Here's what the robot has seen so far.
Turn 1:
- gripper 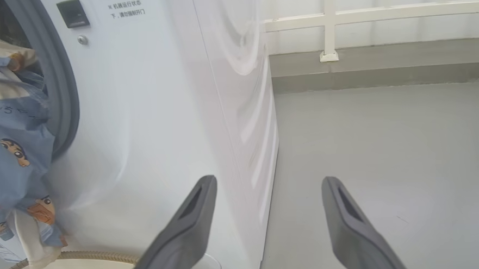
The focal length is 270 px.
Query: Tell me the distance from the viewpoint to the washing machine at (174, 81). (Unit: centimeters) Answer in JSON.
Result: {"answer_cm": 25.4}
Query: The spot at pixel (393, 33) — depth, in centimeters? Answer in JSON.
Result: {"answer_cm": 112.5}
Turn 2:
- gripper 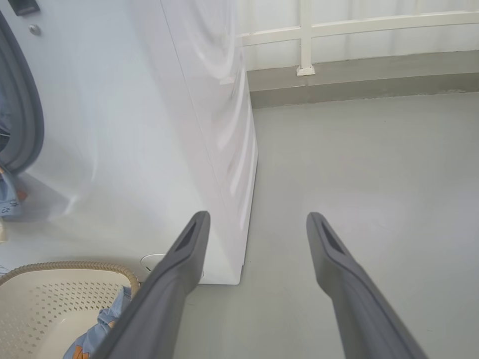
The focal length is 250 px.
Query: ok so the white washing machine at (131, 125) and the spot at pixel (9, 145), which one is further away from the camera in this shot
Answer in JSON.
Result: {"answer": "spot at pixel (9, 145)"}
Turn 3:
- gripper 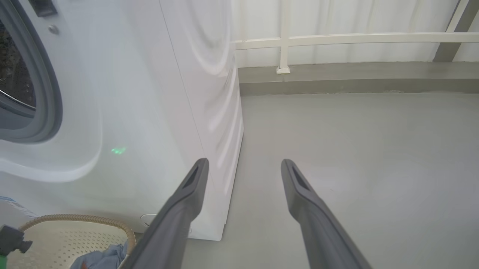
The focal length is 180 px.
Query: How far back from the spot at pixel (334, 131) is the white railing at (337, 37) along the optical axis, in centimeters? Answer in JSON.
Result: {"answer_cm": 20.5}
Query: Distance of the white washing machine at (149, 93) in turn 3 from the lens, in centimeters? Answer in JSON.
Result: {"answer_cm": 18.5}
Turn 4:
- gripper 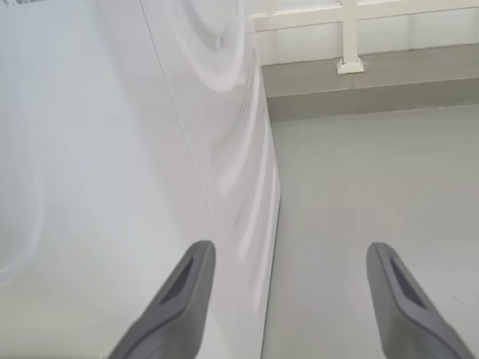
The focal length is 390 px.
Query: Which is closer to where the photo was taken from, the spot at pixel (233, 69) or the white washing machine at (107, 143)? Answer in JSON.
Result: {"answer": "white washing machine at (107, 143)"}
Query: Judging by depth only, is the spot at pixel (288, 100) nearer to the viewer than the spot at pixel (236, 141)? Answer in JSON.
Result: {"answer": false}
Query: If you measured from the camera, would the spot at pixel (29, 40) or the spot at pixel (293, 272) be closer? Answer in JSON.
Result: {"answer": "spot at pixel (29, 40)"}
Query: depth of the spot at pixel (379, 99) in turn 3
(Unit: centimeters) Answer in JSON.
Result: {"answer_cm": 86.1}
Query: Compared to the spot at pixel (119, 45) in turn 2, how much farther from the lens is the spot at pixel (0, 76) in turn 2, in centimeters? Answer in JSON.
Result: {"answer_cm": 4.7}
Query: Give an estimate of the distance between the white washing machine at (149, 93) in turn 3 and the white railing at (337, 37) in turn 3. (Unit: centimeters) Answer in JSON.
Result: {"answer_cm": 106.7}
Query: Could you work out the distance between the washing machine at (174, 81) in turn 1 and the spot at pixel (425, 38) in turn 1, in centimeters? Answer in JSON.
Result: {"answer_cm": 125.9}
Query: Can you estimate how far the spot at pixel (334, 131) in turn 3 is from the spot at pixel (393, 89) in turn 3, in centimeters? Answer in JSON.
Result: {"answer_cm": 49.6}
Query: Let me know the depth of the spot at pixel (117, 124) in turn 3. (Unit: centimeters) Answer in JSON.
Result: {"answer_cm": 21.6}
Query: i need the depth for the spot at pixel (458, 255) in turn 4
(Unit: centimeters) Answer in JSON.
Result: {"answer_cm": 58.2}
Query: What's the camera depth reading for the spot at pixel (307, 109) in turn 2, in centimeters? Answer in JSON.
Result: {"answer_cm": 99.7}
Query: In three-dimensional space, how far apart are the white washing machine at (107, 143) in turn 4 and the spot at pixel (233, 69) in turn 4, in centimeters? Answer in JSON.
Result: {"answer_cm": 25.9}
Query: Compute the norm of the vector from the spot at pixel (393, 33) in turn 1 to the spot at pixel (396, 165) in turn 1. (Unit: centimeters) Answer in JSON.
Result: {"answer_cm": 74.4}
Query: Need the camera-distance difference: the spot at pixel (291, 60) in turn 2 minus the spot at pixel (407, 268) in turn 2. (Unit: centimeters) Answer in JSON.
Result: {"answer_cm": 70.0}
